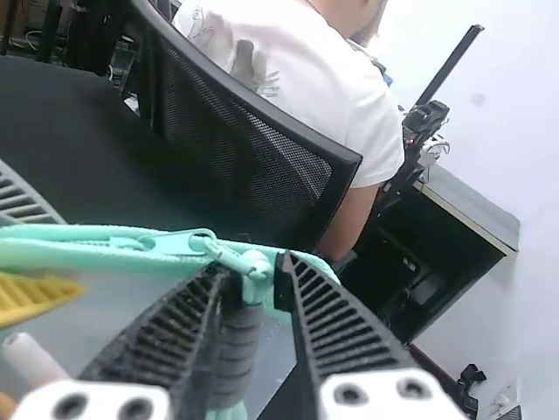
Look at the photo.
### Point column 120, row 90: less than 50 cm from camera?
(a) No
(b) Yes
a

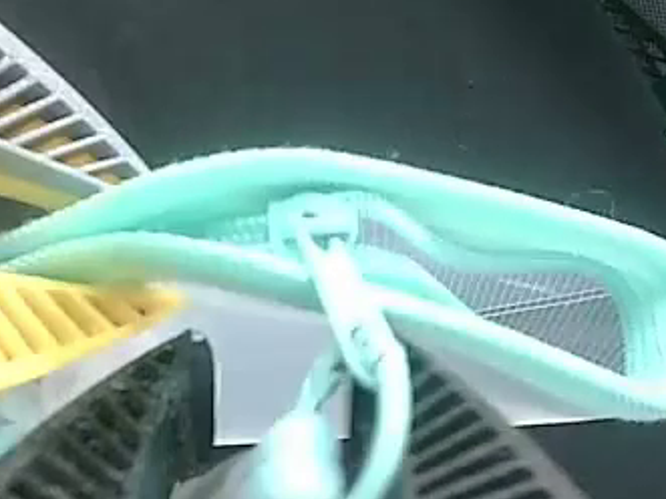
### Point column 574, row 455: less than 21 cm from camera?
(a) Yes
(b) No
b

